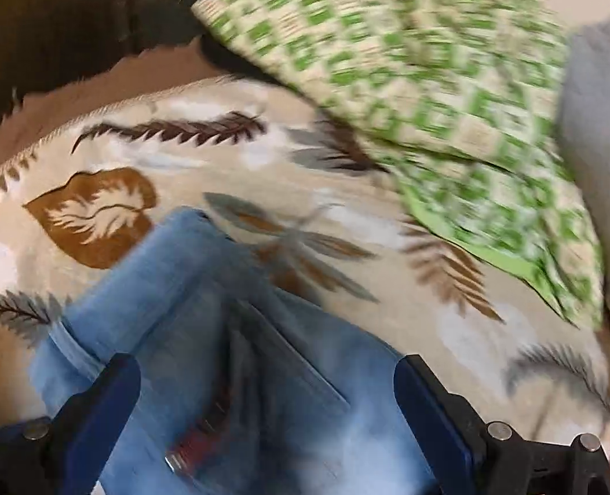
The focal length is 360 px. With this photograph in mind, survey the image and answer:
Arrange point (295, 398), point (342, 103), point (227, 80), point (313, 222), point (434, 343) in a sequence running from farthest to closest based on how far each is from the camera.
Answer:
point (227, 80), point (342, 103), point (313, 222), point (434, 343), point (295, 398)

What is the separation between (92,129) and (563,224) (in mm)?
569

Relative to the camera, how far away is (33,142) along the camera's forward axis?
0.33 meters

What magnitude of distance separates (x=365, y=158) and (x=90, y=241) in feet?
0.99

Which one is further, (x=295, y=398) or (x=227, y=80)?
(x=227, y=80)

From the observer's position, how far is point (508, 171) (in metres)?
0.36

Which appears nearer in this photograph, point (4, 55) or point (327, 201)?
point (327, 201)

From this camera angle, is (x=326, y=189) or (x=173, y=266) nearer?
(x=173, y=266)

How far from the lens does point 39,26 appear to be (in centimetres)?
49.7

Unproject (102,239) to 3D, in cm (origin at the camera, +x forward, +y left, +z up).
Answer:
(28.2, 18.0, 0.8)

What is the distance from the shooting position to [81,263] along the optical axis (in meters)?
0.27

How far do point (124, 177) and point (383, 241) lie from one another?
26.4 cm

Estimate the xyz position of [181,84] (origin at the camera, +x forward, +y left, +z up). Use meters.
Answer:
(0.426, 0.162, 0.223)

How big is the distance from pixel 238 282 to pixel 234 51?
354 mm

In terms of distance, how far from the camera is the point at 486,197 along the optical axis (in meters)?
0.35

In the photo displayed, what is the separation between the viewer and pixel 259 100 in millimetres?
426

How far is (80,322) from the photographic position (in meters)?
0.19

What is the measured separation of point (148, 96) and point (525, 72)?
0.47 metres

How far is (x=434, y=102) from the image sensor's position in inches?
13.05

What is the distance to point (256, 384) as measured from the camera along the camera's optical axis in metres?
0.21

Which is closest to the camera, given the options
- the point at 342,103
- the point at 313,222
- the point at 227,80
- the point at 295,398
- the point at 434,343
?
the point at 295,398

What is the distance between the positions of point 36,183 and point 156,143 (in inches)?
5.66

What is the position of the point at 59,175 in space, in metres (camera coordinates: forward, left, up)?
(0.308, 0.257, 0.079)
